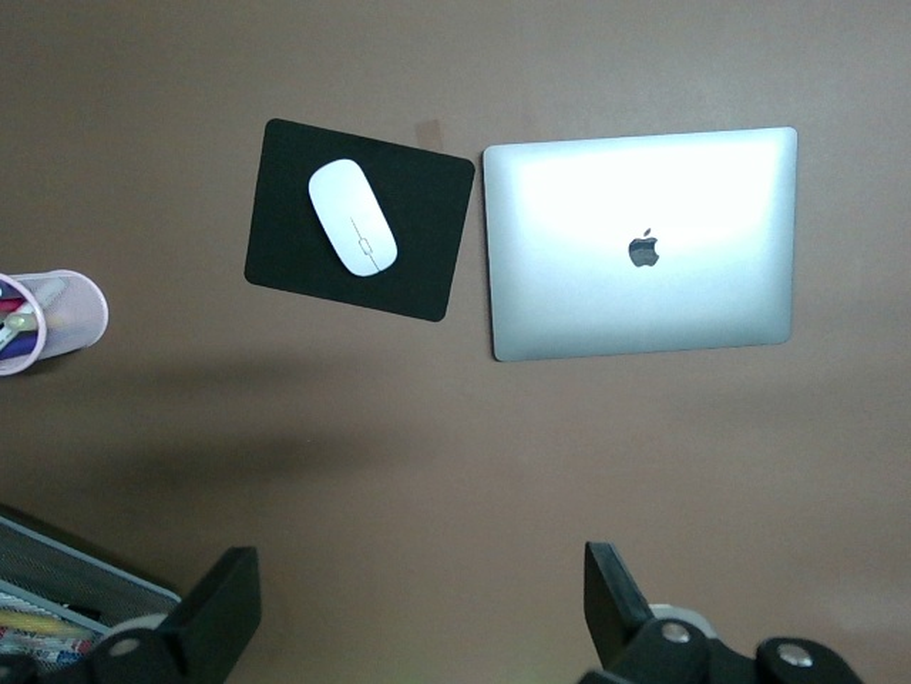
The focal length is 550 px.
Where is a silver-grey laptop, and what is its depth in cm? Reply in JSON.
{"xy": [631, 245], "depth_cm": 54.2}
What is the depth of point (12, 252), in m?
0.547
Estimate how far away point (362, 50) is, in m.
0.515
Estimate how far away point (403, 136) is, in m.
0.529
